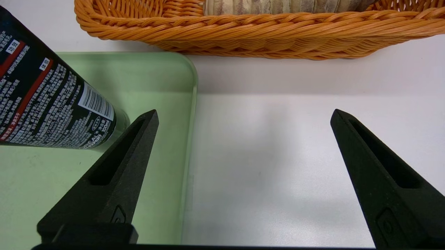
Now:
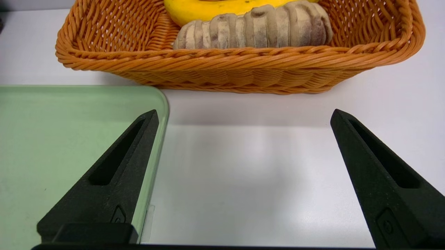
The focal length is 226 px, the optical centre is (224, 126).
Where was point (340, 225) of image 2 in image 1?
hidden
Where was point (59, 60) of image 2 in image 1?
[82, 28]
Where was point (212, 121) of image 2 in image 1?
[243, 90]
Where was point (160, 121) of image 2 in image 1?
[189, 91]
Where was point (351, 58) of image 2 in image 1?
[421, 25]
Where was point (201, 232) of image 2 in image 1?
[241, 201]
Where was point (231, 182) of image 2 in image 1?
[267, 153]
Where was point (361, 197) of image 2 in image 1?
on the gripper
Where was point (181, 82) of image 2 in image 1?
[210, 47]
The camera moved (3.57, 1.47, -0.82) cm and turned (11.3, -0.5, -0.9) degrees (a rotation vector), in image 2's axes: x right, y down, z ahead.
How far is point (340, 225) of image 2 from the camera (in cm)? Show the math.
In image 1: hidden, so can't triangulate
Depth ≈ 18.8 cm
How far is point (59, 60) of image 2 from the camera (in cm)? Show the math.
In image 1: (82, 28)
Lens distortion: small
With the camera's turn undone = (82, 28) rotated by (-11.3, 0.5, 0.9) degrees = (95, 76)
Shift in x = 95 − 59 = 36 px
Pixels from centre = 95 − 224 = -129 px
Depth = (focal length × move right − pixels from centre × move ahead) / shift = (226 × 3.57 − (-129) × (-0.82)) / 36 = (806.82 − 105.78) / 36 = 701.04 / 36 = 19.5 cm
